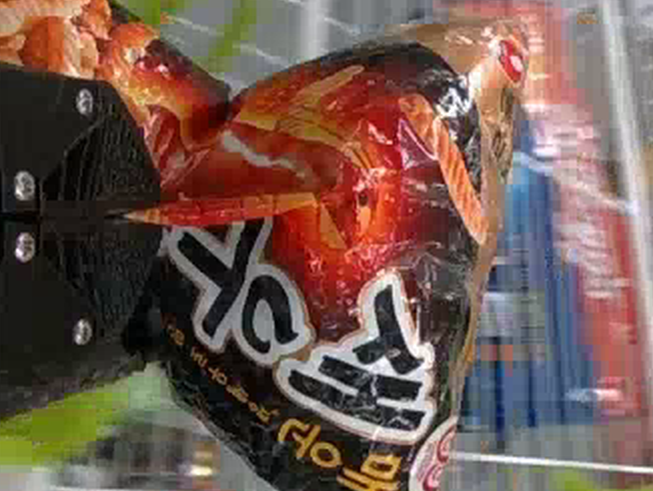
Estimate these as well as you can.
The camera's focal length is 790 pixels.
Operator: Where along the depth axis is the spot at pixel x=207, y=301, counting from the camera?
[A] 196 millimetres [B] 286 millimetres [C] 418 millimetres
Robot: [A]
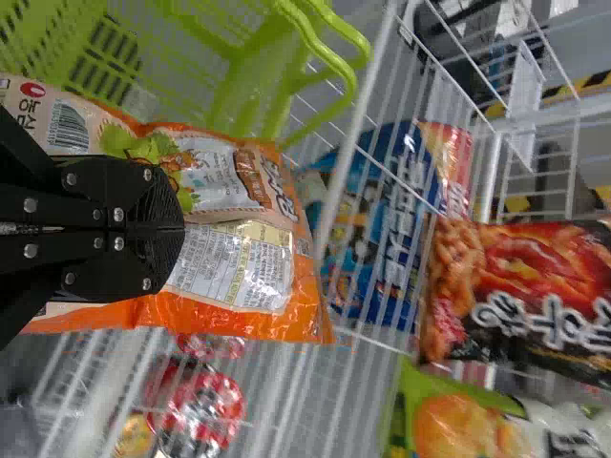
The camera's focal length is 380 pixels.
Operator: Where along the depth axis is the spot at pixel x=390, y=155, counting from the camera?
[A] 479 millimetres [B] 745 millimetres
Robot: [A]
